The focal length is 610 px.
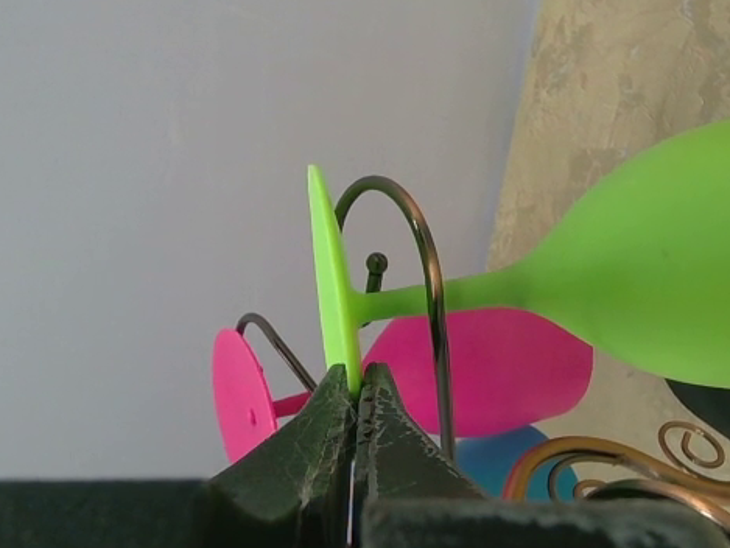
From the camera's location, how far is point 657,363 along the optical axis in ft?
0.49

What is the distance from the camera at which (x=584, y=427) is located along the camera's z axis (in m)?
0.53

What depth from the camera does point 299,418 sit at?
108 mm

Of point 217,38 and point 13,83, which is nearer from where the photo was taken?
point 13,83

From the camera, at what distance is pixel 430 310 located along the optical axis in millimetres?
147

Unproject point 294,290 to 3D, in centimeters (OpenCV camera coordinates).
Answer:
(-6.0, 1.4, 53.0)

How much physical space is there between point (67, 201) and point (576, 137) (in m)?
0.39

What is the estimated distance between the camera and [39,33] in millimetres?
374

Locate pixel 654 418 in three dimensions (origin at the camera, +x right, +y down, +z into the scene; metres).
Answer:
(0.228, 0.113, 0.463)

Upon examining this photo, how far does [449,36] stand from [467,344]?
33.8 centimetres

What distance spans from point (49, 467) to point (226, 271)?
205mm

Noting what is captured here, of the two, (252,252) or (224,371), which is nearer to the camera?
(224,371)

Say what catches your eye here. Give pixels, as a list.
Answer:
- pink glass (489, 368)
- wine glass rack (430, 307)

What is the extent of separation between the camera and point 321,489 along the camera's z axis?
76 mm

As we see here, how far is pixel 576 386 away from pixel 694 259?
159mm

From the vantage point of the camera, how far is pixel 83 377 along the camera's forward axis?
0.47 metres

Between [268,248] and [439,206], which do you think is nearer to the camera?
[268,248]

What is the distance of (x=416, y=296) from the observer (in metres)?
0.15
